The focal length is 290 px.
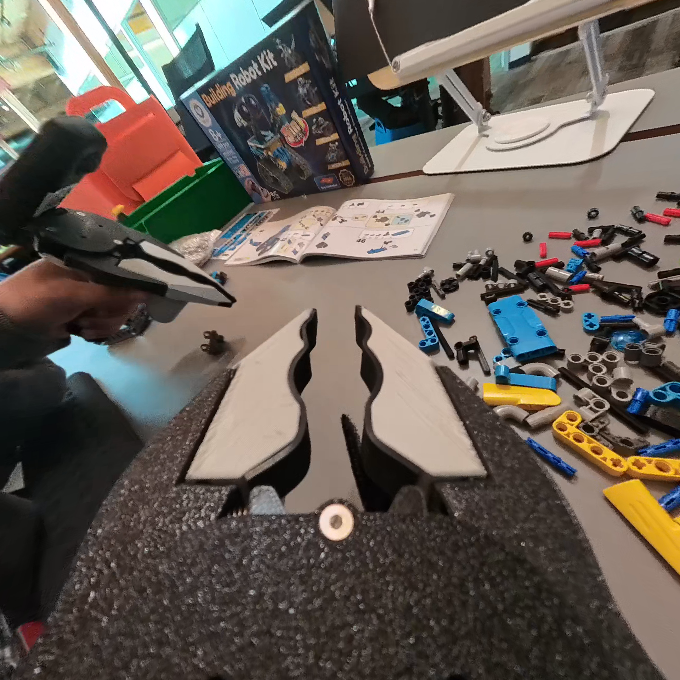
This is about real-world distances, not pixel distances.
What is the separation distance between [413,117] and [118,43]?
7.359 ft

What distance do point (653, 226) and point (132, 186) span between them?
0.936 meters

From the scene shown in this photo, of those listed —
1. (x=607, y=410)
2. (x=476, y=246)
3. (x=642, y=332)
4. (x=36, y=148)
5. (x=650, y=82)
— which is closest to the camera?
(x=607, y=410)

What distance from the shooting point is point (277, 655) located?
0.124ft

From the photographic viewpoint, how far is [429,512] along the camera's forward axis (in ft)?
0.213

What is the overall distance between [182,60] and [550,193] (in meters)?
1.569

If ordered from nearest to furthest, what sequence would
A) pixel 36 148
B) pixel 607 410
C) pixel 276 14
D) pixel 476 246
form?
1. pixel 607 410
2. pixel 36 148
3. pixel 476 246
4. pixel 276 14

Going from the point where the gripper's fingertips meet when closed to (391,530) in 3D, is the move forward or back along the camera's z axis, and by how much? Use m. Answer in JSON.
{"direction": "back", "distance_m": 0.102}

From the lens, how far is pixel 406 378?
90 millimetres

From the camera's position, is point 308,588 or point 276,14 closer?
point 308,588

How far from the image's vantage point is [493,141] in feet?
1.301

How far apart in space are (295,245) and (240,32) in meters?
5.183

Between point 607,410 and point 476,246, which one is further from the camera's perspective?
point 476,246

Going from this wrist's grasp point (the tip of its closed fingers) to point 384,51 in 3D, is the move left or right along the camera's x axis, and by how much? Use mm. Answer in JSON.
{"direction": "right", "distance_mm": 52}

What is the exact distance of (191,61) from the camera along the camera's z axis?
3.692ft

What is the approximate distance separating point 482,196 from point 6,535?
0.546m

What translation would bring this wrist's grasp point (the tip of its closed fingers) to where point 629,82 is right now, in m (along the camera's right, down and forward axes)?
(0.375, -0.318, 0.217)

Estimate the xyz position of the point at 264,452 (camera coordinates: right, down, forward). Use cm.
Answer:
(-1.8, 2.7, 6.8)

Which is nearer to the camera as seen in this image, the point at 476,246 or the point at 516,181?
the point at 476,246

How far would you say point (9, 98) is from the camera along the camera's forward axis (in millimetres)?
3995

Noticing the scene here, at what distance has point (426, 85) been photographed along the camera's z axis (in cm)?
166.6

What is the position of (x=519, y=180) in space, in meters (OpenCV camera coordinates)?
(0.206, -0.183, 0.327)

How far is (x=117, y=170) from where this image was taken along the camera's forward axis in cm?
67.0

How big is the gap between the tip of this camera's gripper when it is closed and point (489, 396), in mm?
108

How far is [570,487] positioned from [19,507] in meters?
0.409

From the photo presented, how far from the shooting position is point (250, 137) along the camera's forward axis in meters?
0.533

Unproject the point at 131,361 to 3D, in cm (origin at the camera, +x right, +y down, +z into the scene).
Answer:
(-30.2, 3.2, 41.3)
